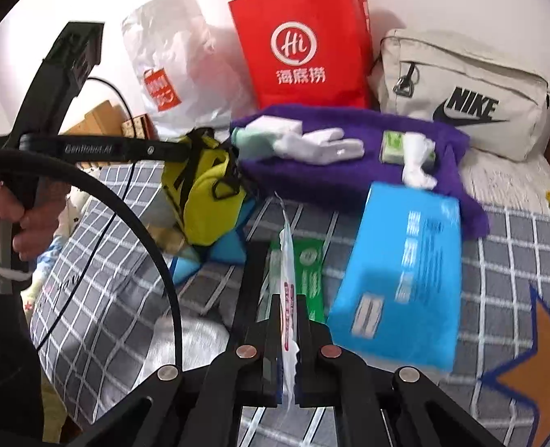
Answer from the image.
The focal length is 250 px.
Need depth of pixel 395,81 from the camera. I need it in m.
0.330 m
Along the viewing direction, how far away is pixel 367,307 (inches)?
5.5 in
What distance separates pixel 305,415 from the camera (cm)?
14.5 cm
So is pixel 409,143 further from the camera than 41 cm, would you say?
no
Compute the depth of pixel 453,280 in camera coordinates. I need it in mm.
133 mm
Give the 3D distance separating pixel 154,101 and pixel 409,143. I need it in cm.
50.6 cm
